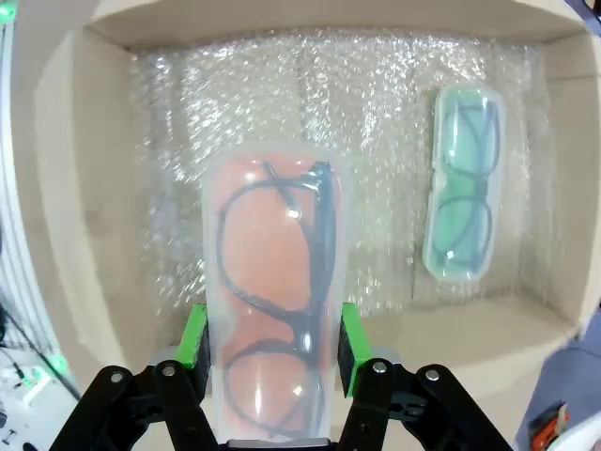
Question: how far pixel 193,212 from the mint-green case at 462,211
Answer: roughly 21.6 centimeters

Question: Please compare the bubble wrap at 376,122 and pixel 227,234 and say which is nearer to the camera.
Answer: Closer: pixel 227,234

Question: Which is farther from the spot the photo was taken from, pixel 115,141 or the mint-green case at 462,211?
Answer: The mint-green case at 462,211, by depth.

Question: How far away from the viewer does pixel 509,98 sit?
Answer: Pixel 509,98 sits about 24.8 centimeters away.

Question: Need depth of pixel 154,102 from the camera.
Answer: 24.0 centimeters from the camera.

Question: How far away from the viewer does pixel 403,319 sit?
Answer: That's 28.4 centimeters.

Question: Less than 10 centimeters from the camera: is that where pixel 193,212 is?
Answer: no

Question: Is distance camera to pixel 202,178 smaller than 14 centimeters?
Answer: no

